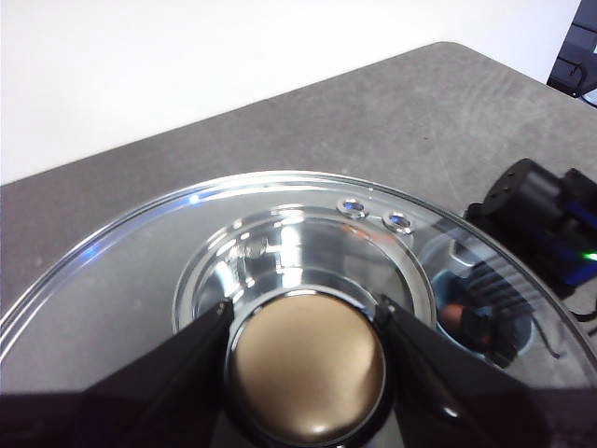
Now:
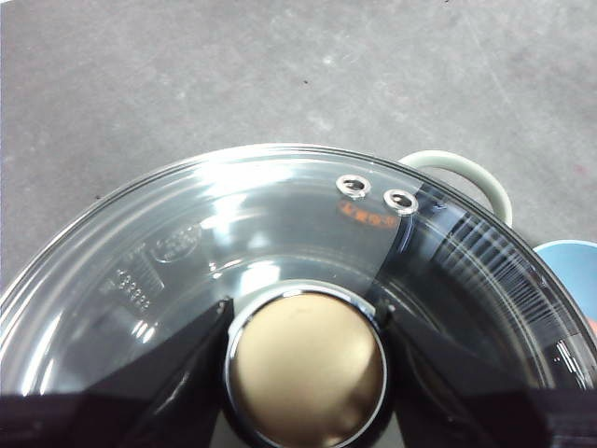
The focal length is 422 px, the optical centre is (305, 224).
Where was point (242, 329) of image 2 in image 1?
moved
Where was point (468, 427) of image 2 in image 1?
on the gripper
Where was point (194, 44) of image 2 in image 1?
[264, 161]
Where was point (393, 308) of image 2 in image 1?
on the gripper
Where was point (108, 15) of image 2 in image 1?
[214, 143]
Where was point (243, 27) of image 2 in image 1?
[294, 152]
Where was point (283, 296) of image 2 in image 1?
moved
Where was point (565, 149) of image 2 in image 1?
hidden
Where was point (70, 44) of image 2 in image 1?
[192, 158]
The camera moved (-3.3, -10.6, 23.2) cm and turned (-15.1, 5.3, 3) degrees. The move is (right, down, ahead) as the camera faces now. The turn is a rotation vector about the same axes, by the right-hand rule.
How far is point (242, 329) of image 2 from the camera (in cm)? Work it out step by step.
Match in image 1: it moved, so can't triangulate
Depth by eye ≈ 10.5 cm
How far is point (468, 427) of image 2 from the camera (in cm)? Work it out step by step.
Match in image 1: it moves with the camera, so can't triangulate
Depth by eye ≈ 7.4 cm
